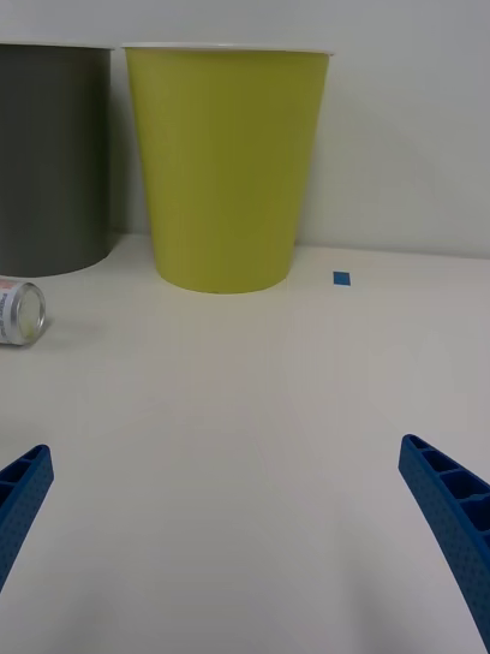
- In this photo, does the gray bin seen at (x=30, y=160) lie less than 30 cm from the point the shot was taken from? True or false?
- False.
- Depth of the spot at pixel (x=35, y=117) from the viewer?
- Approximately 42.8 cm.
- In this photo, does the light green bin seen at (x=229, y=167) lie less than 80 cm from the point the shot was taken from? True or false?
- True.
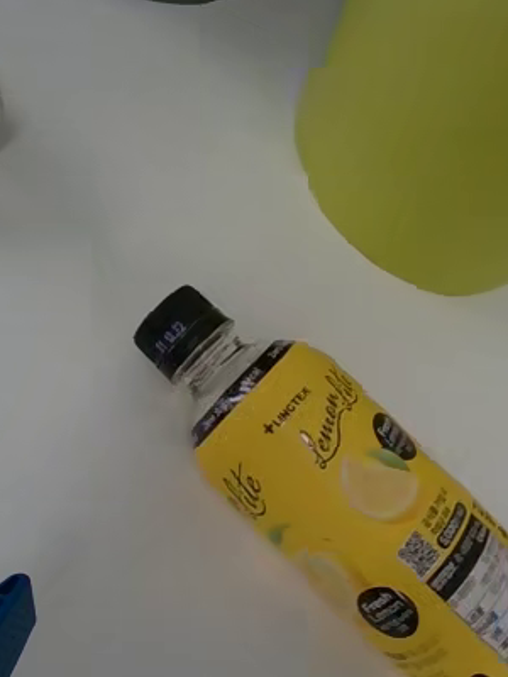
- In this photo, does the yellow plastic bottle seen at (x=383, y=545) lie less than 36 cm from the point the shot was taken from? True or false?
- True.
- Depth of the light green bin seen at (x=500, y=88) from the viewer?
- Approximately 24.2 cm.
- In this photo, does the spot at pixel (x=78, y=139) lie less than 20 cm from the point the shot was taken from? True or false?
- False.
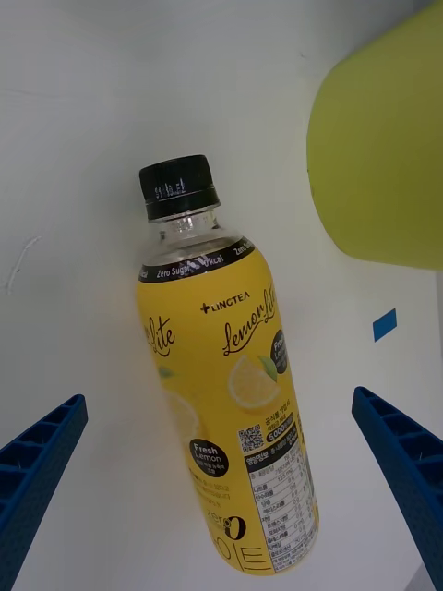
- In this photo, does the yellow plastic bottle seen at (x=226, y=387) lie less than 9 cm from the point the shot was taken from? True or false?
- False.
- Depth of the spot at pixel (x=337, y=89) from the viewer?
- Approximately 23.3 cm.
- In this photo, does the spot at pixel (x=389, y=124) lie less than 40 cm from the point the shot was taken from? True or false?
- True.
